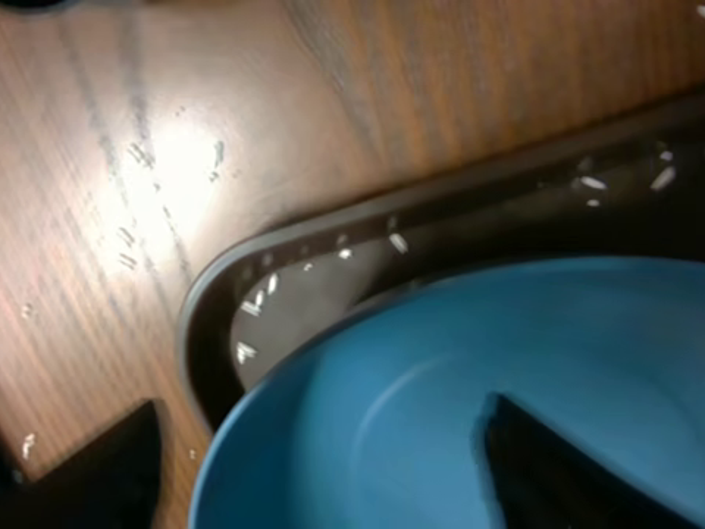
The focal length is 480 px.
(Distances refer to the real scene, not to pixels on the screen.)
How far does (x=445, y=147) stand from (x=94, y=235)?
0.121 m

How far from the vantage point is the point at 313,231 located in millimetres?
148

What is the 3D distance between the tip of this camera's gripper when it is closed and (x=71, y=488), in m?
0.047

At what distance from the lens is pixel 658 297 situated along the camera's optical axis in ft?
0.407

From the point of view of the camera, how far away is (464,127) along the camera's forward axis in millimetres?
138

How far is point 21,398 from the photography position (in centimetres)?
18.9

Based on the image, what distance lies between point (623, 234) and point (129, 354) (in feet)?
0.562

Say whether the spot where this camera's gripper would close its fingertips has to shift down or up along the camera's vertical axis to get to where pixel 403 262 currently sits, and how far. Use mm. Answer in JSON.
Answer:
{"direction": "up", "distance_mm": 35}

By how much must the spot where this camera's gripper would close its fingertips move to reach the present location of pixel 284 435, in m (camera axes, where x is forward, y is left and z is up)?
(0.052, 0.014, -0.019)

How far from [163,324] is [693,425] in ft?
0.551

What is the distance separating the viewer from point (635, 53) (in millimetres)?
128

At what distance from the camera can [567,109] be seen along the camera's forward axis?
0.439 feet

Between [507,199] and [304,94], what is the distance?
6.6 centimetres

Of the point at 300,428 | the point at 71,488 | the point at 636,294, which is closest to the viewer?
the point at 71,488

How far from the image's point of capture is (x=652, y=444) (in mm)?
145

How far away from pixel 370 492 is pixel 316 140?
0.119 m

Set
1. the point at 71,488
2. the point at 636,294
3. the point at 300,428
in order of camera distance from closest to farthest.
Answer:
the point at 71,488 → the point at 636,294 → the point at 300,428

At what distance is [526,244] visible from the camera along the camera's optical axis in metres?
0.146

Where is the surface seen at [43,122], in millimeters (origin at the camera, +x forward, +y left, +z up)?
(147, 101, 47)

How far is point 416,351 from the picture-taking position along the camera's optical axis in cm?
14.5

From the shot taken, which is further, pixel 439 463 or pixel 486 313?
pixel 439 463

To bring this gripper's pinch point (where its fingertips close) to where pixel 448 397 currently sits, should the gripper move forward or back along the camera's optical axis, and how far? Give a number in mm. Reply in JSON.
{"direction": "forward", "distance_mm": 57}

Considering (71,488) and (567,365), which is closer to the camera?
(71,488)

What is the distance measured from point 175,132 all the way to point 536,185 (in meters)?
0.110

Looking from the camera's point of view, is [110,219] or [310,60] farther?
[110,219]

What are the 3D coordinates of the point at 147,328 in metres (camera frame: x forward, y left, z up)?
(0.171, 0.076, -0.024)

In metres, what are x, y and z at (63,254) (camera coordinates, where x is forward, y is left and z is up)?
(0.164, 0.104, 0.003)
